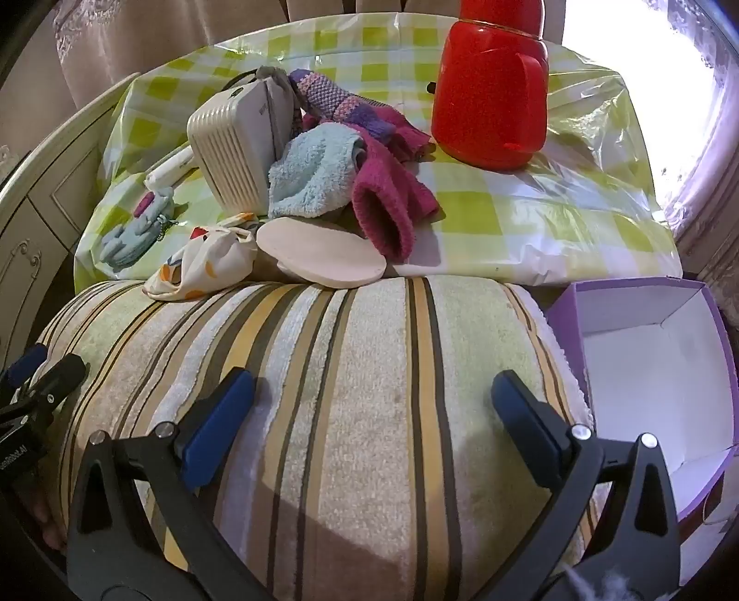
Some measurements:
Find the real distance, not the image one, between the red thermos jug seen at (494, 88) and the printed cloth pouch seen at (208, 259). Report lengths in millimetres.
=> 287
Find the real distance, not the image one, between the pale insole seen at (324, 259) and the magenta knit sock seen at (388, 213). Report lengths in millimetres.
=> 51
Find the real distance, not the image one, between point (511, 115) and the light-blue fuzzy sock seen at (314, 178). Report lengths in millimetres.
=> 205
